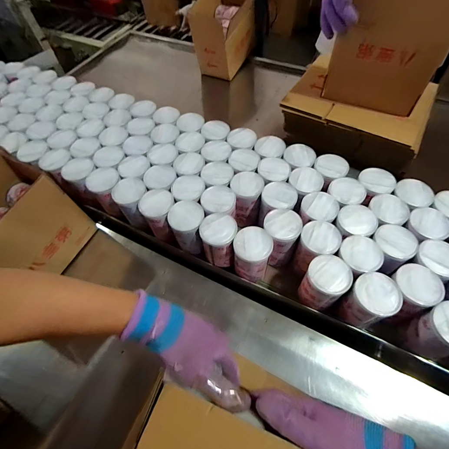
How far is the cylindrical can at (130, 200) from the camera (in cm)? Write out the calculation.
Endpoints: (135, 177), (135, 228)
Physical span ≈ 10.4 cm
Span in pixels = 228 - 177 = 51 px
Focal length ≈ 270 px
Depth = focal length * physical span / span in pixels = 270 * 10.4 / 51 = 55.1 cm
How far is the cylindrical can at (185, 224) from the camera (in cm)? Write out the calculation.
Endpoints: (191, 201), (191, 254)
Physical span ≈ 10.2 cm
Span in pixels = 254 - 201 = 53 px
Depth = focal length * physical span / span in pixels = 270 * 10.2 / 53 = 52.0 cm
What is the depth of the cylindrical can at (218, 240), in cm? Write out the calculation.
Endpoints: (218, 213), (218, 267)
Physical span ≈ 9.9 cm
Span in pixels = 267 - 213 = 54 px
Depth = focal length * physical span / span in pixels = 270 * 9.9 / 54 = 49.5 cm
